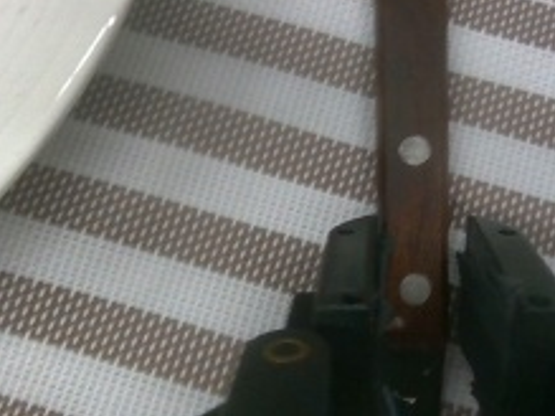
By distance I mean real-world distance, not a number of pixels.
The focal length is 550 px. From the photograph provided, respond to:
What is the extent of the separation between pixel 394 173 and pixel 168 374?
5.8 cm

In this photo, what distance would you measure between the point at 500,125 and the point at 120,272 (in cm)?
8.4

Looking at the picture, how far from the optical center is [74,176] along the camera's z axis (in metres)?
0.12

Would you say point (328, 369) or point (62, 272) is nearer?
point (328, 369)

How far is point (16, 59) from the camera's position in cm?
9.4

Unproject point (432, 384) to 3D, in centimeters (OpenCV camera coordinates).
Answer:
(2.5, 2.9, 8.5)

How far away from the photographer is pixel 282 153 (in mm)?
118

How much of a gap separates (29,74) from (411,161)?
61 millimetres

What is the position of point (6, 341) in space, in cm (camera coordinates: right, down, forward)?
(-5.2, 2.6, 11.5)

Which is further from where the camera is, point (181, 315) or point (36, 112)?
point (181, 315)

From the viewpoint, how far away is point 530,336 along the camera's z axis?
0.214 feet

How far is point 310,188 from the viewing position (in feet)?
0.38

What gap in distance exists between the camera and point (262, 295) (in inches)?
4.38

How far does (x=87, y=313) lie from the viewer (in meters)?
0.12

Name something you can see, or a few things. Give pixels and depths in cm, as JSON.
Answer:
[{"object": "wooden-handled utensil", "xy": [414, 84], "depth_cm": 9.7}]

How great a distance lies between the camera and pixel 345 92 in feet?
0.39

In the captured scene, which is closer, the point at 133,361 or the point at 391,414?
the point at 391,414

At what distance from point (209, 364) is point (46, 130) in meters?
0.05
